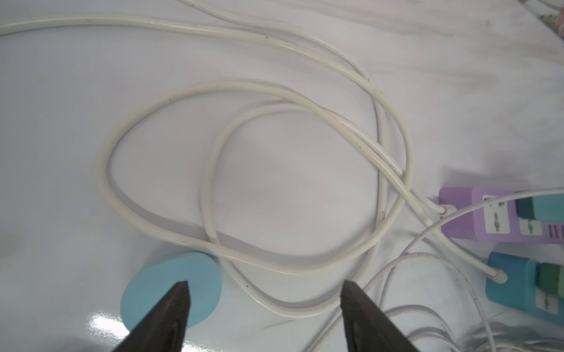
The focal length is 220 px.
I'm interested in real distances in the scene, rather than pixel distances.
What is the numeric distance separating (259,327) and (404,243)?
0.152 meters

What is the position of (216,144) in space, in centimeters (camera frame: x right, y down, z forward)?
(-5.1, -2.3, 16.7)

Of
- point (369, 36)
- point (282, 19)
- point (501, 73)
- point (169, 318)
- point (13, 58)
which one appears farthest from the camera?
point (501, 73)

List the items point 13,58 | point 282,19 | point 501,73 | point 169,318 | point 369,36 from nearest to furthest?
point 169,318
point 13,58
point 282,19
point 369,36
point 501,73

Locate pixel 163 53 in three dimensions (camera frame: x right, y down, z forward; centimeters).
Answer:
(-9.2, -8.9, 16.3)

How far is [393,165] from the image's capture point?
217 millimetres

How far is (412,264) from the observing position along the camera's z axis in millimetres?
221

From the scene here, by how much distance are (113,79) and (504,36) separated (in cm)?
47.4

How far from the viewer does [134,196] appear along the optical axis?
0.483 ft

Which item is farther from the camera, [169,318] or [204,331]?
[204,331]

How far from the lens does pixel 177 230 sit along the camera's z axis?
0.507 ft

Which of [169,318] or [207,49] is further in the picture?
[207,49]

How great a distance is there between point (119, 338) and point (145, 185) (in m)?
0.093

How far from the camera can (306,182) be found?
0.193m

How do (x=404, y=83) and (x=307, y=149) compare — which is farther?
(x=404, y=83)

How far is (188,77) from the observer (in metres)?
0.168

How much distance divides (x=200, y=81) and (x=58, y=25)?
100mm

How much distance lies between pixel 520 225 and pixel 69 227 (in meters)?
0.385

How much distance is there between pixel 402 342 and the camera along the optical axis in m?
0.067

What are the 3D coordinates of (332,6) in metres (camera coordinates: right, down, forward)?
(0.051, -0.162, 0.225)

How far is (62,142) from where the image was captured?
135 mm

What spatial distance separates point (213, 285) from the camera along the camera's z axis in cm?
15.4

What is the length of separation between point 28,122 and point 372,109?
0.898ft
